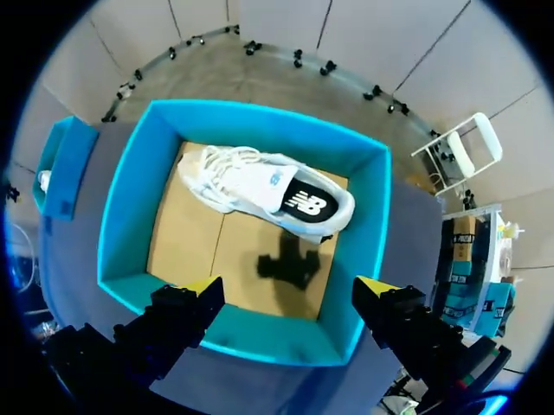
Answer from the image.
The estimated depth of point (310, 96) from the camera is one hundred twenty-seven centimetres.
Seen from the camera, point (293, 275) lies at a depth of thirty-one centimetres.
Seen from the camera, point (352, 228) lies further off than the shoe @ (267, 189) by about seven centimetres.
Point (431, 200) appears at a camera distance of thirty-eight centimetres.
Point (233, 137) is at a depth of twenty-eight centimetres.
